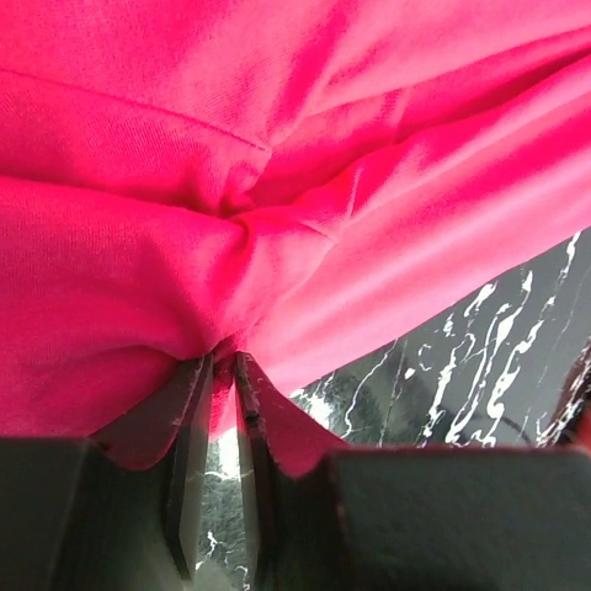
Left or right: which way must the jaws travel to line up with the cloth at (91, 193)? Left
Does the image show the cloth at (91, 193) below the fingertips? No
